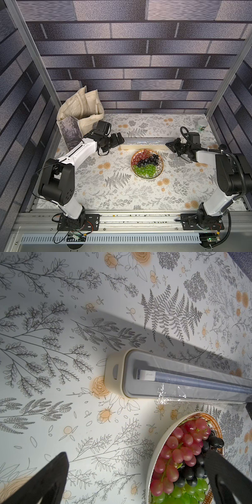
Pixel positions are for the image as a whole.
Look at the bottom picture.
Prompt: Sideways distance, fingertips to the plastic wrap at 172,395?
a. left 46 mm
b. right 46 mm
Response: b.

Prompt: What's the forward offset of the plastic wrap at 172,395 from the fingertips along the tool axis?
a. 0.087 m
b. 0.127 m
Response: a.

